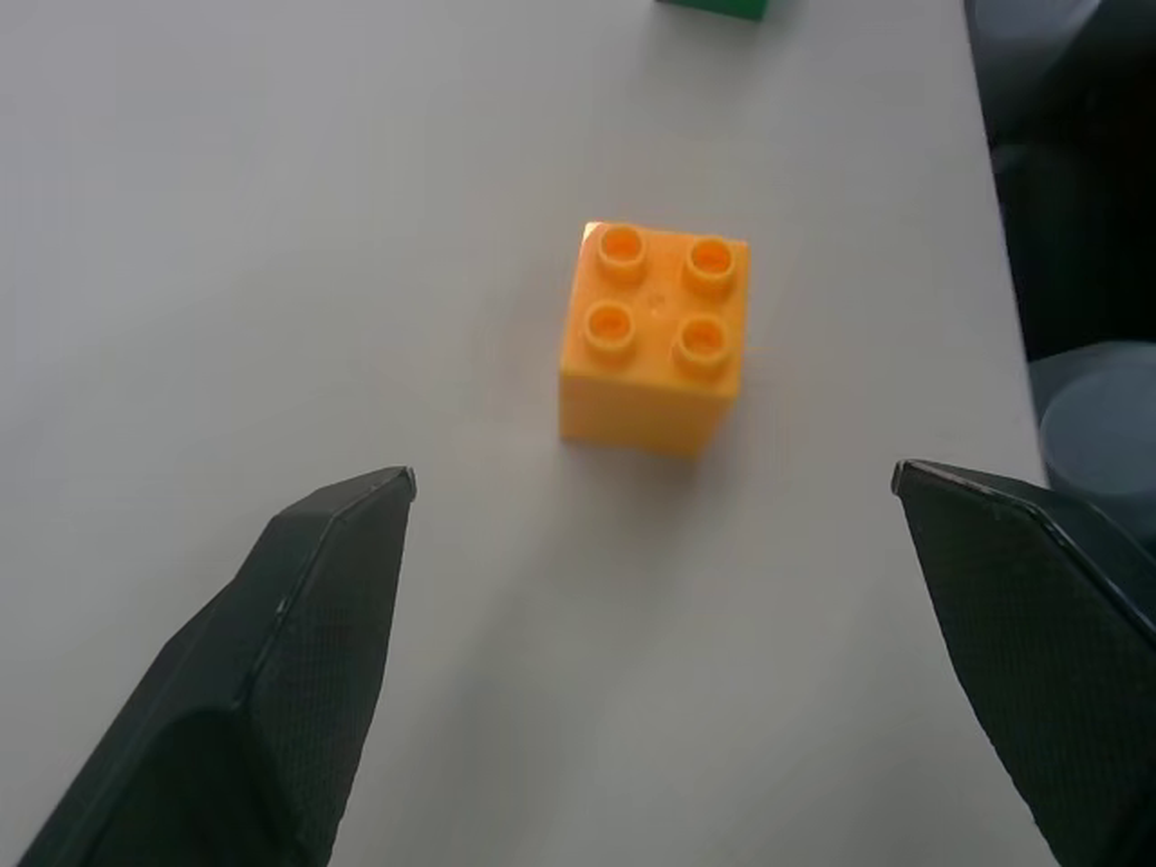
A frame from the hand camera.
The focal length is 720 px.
What does the orange-yellow cube at [651, 358] measure lengthwise?
1.7 inches
With the gripper opened to 2 inches, will the orange-yellow cube at [651, 358] fit between the fingers? Reply YES or NO.
YES
